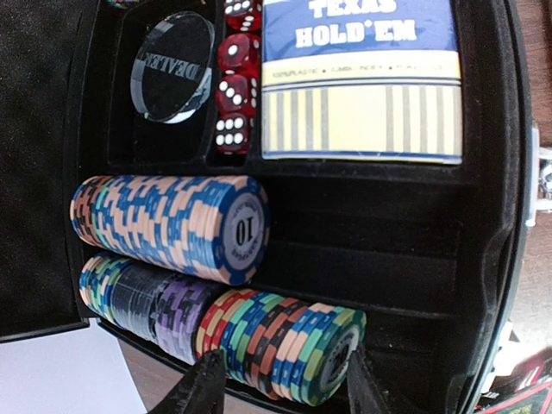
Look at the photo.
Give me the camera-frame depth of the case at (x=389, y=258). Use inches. 4.0 inches
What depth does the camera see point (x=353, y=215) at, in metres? 0.107 metres
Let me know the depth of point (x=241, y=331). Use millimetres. 93 millimetres
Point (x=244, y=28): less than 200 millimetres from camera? Yes
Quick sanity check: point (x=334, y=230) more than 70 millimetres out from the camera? Yes
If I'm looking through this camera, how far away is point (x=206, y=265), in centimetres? 9.1 centimetres
